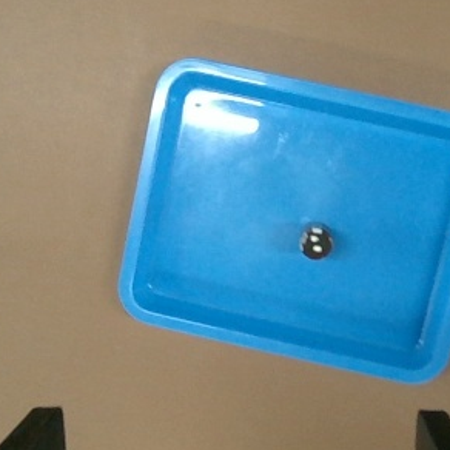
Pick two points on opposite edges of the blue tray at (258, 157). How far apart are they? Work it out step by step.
Physical size ≈ 26.5 cm
Opposite edges: (278, 353), (335, 88)
Apparent size = √((335 − 278)² + (353 − 88)²) = 271 px
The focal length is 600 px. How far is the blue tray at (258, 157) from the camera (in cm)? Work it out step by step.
Depth = focal length × physical size ÷ apparent size = 600 × 26.5 ÷ 271 = 58.7 cm
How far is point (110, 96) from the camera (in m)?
0.60
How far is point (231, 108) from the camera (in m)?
0.60
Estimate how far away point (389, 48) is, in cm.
58.6
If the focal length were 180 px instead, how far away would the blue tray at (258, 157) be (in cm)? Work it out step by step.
Depth = focal length × physical size ÷ apparent size = 180 × 26.5 ÷ 271 = 17.6 cm
